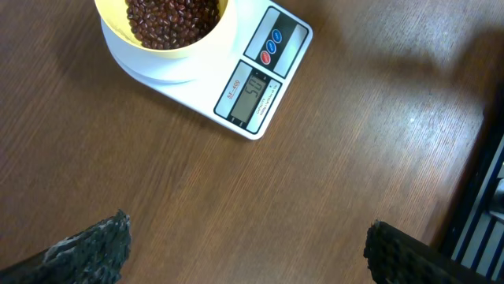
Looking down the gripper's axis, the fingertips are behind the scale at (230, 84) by 214 mm.
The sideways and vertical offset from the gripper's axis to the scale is 25 mm to the left and 5 mm up.
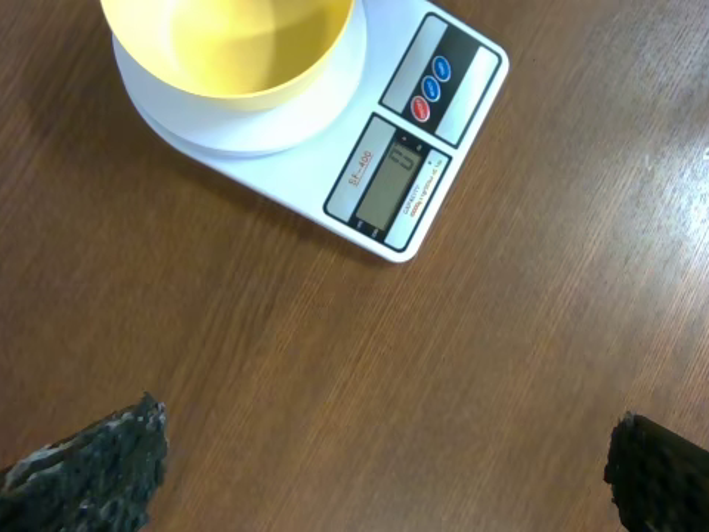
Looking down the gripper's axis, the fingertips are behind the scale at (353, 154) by 214 mm.
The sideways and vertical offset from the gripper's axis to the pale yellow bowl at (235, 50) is 88 mm to the left and 63 mm up.
